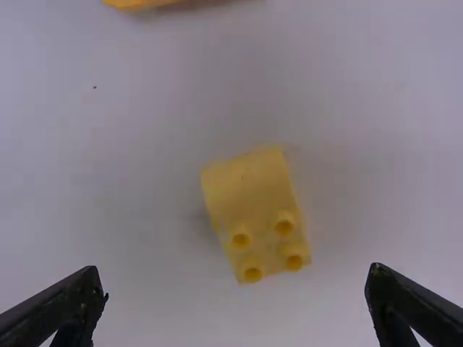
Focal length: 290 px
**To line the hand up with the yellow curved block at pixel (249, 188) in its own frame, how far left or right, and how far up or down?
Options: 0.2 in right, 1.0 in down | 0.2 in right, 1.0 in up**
0.2 in right, 1.0 in up

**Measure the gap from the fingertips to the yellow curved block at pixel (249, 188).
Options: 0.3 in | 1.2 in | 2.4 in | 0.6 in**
1.2 in

